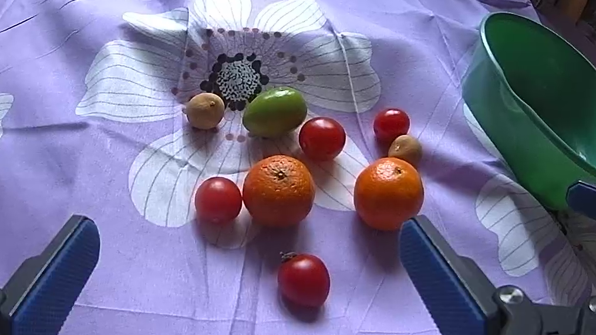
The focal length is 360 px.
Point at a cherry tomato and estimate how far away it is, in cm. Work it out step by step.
Location: (322, 136)
Edges: (298, 139), (345, 139)
Size in the image = 345 - 298 = 47 px
Real size ≈ 3.2 cm
Depth = focal length × real size / size in the image = 360 × 3.2 / 47 = 24.5 cm
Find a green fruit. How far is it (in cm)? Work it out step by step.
Location: (276, 110)
Edges: (245, 126), (303, 97)
Size in the image = √((303 - 245)² + (126 - 97)²) = 65 px
Real size ≈ 4.5 cm
Depth = focal length × real size / size in the image = 360 × 4.5 / 65 = 24.9 cm
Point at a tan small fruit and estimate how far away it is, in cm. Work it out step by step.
Location: (205, 110)
Edges: (191, 124), (219, 97)
Size in the image = √((219 - 191)² + (124 - 97)²) = 39 px
Real size ≈ 2.7 cm
Depth = focal length × real size / size in the image = 360 × 2.7 / 39 = 24.9 cm
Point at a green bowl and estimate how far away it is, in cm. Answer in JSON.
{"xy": [554, 118], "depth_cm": 29.9}
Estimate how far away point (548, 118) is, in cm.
30.3
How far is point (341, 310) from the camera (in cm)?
17.5
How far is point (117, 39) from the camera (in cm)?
26.8
